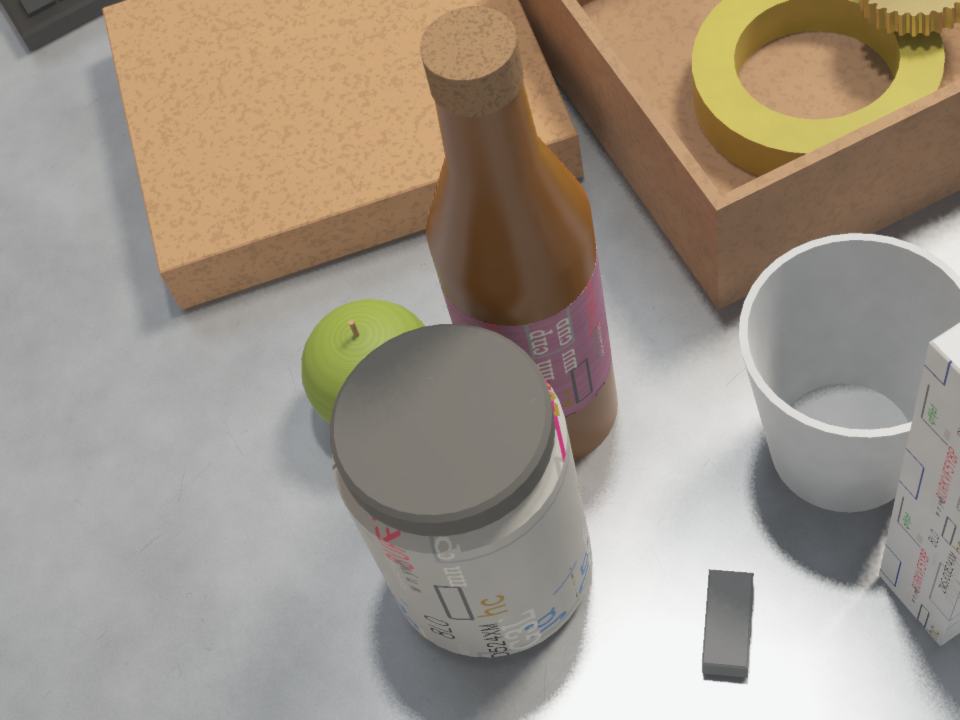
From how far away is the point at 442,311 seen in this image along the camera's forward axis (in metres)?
0.68

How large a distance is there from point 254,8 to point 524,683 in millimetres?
375

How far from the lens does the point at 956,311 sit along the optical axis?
1.794 ft

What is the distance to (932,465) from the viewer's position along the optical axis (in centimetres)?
47.8

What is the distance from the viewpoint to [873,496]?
58.1cm

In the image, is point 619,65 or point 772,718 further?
point 619,65

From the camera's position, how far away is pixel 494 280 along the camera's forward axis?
0.51 metres

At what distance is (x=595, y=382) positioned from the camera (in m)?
0.59

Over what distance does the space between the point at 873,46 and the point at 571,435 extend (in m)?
0.26

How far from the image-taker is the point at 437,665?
592mm

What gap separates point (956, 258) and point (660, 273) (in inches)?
5.14

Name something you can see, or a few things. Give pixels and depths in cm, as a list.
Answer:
- jar [463, 487]: 48.5 cm
- box [290, 129]: 70.5 cm

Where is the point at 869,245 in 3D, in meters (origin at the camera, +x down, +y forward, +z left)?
(-0.043, 0.558, -0.148)

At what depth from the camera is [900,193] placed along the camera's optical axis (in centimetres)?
64.9

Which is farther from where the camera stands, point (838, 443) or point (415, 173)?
point (415, 173)

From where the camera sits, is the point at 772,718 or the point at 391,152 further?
the point at 391,152

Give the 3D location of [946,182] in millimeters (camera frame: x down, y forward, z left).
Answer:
(-80, 659, -209)

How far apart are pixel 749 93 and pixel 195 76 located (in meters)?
0.27
